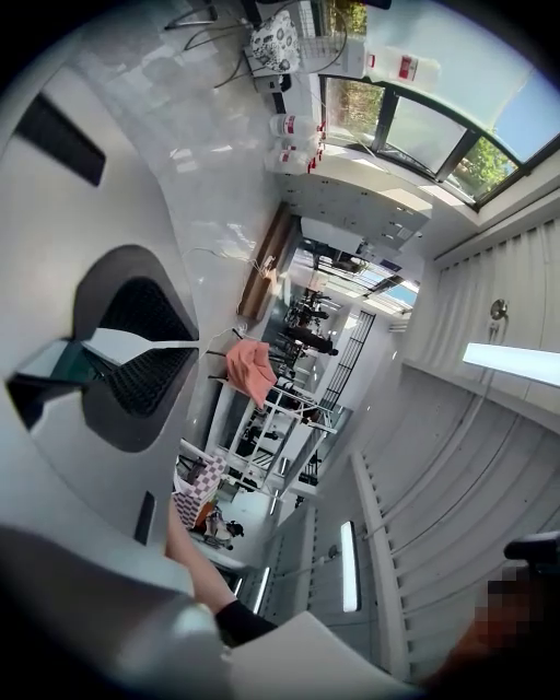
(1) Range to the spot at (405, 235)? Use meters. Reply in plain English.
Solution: Looking through the camera, the spot at (405, 235) is about 1.56 meters away.
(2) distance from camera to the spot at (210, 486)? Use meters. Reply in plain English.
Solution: The distance from the camera to the spot at (210, 486) comes out to 1.33 meters.
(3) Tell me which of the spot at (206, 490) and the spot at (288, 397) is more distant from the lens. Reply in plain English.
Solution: Seen from the camera, of the spot at (206, 490) and the spot at (288, 397) the further one is the spot at (288, 397).
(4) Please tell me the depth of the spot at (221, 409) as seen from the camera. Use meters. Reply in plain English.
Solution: The distance between the lens and the spot at (221, 409) is 2.67 meters.
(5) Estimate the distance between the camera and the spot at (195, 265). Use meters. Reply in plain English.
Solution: In camera coordinates, the spot at (195, 265) has a depth of 1.22 meters.
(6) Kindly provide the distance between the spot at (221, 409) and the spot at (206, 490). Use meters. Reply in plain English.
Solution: The distance from the spot at (221, 409) to the spot at (206, 490) is 1.47 meters.
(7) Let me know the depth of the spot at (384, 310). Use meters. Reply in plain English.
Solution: The image puts the spot at (384, 310) at a depth of 4.49 meters.
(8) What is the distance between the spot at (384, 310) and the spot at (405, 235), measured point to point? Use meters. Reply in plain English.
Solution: The distance from the spot at (384, 310) to the spot at (405, 235) is 3.36 meters.
